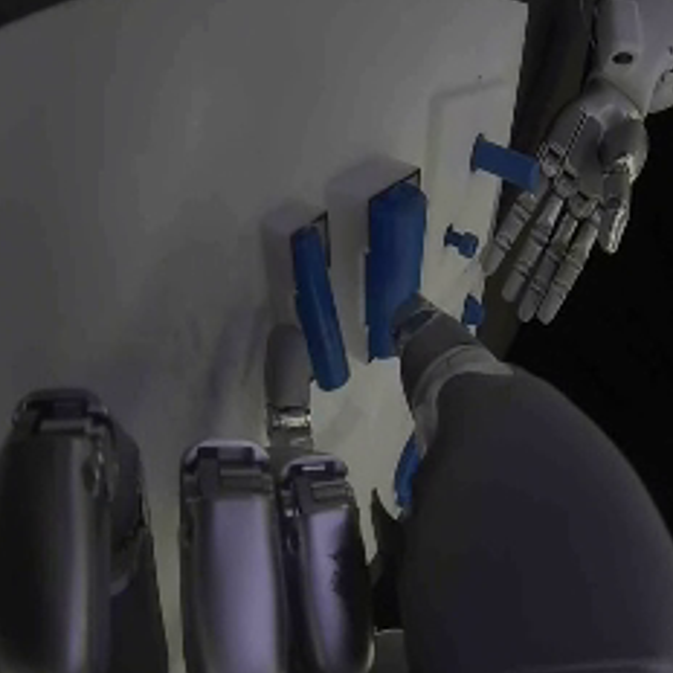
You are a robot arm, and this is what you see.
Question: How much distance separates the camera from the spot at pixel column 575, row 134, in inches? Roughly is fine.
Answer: Its depth is about 11 in.

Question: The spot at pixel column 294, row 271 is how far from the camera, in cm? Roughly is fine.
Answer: The camera is 13 cm from the spot at pixel column 294, row 271.

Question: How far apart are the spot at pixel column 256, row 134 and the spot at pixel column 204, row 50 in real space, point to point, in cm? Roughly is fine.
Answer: Around 3 cm, point to point.

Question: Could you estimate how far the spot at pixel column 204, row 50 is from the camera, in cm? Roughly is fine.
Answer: Roughly 9 cm.

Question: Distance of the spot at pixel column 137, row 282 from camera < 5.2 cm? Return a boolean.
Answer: false

